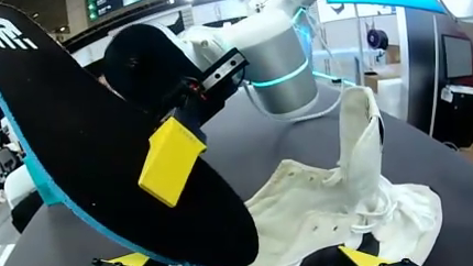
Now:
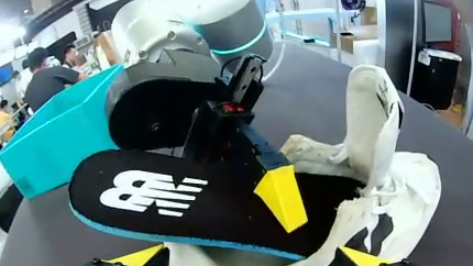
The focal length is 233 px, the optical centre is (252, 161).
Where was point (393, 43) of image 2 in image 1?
[416, 81]
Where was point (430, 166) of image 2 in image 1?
[431, 197]
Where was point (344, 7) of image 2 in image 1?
[370, 45]
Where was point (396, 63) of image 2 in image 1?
[419, 101]
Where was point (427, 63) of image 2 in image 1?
[449, 100]
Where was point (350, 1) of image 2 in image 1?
[372, 39]
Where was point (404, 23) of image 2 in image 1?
[426, 59]
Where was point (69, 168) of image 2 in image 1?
hidden
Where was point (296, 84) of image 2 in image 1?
[313, 121]
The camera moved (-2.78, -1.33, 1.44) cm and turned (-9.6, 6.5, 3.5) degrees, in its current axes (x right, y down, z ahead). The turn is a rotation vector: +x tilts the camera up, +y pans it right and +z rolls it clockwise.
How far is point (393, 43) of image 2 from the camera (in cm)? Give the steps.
In image 1: (416, 81)
Lens distortion: too large to triangulate
Depth by eye ≈ 151.3 cm
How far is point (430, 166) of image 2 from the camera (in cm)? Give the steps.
In image 1: (431, 197)
Lens distortion: too large to triangulate
Depth by eye ≈ 19.5 cm
